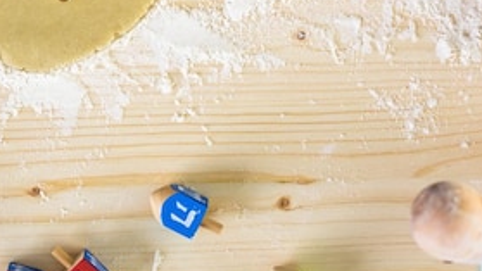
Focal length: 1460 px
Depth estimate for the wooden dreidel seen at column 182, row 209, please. 74 cm
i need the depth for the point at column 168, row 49 76 cm
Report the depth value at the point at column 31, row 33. 75 cm
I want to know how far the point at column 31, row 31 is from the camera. 75 cm
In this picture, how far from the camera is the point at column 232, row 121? 76 cm
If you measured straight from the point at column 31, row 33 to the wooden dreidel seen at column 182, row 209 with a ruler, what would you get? 12 cm
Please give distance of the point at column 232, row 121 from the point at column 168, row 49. 5 cm
